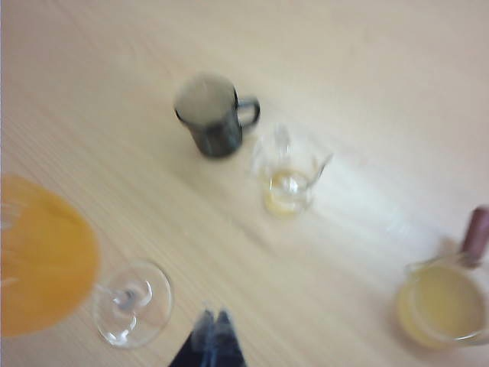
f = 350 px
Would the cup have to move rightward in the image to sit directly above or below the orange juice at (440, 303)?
yes
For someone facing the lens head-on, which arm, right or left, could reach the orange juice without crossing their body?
left
